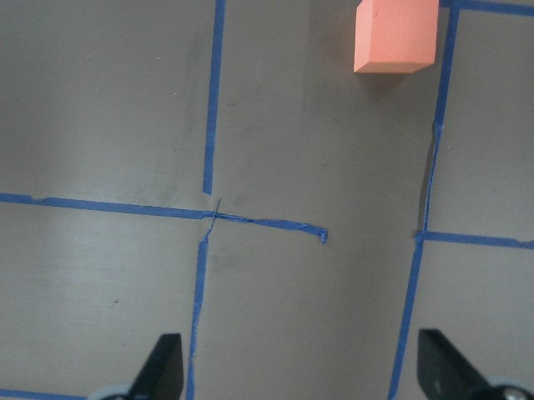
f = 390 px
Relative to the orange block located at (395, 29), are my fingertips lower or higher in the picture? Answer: Lower
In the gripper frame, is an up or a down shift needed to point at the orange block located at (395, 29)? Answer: Up
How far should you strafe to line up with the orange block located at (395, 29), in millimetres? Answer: Right 99 millimetres
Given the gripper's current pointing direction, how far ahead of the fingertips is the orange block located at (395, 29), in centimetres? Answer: 20.2 centimetres
